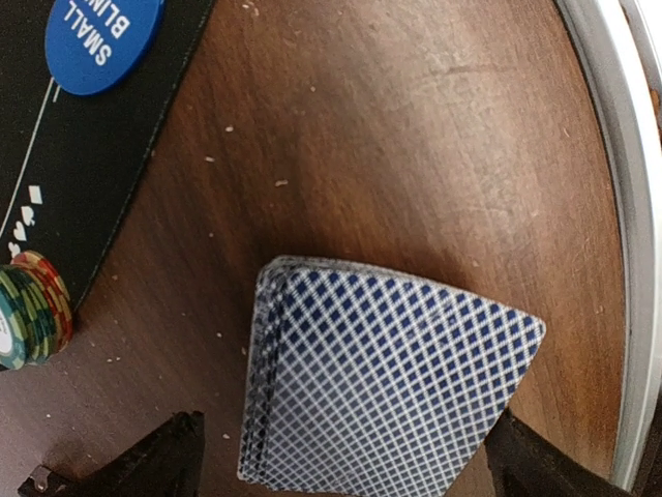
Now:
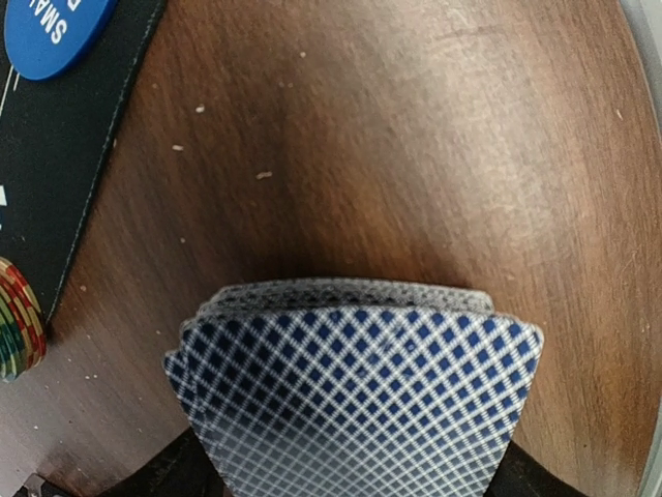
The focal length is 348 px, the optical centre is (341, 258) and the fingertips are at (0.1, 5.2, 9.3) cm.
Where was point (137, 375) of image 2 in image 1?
[159, 355]
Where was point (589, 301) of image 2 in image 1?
[544, 285]
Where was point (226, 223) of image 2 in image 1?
[248, 220]
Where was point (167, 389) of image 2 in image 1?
[187, 365]
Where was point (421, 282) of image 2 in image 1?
[403, 268]
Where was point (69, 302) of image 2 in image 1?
[99, 290]
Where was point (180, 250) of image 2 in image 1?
[208, 242]
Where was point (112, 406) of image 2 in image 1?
[131, 387]
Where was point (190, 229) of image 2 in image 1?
[218, 225]
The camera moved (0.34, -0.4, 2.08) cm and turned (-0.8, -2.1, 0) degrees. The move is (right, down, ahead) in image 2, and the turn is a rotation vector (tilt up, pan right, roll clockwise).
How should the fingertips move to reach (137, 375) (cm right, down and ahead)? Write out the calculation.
Match in image 1: (159, 355)
Lens distortion: too large to triangulate
Depth by eye ≈ 9.7 cm
Right of the camera ≈ -6.7 cm
Down from the camera ≈ 3.8 cm
Offset = (right, down, depth) − fingertips = (-6.7, 3.8, 9.7) − (0.1, 5.2, 9.3) = (-6.8, -1.4, 0.4) cm
Between the fingers? no
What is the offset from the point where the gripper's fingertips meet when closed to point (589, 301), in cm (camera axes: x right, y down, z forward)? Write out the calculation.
Match in image 1: (544, 285)
Lens distortion: too large to triangulate
Depth by eye ≈ 7.5 cm
Right of the camera ≈ 6.5 cm
Down from the camera ≈ 1.1 cm
Offset = (right, down, depth) − fingertips = (6.5, 1.1, 7.5) − (0.1, 5.2, 9.3) = (6.4, -4.1, -1.8) cm
Between the fingers? no
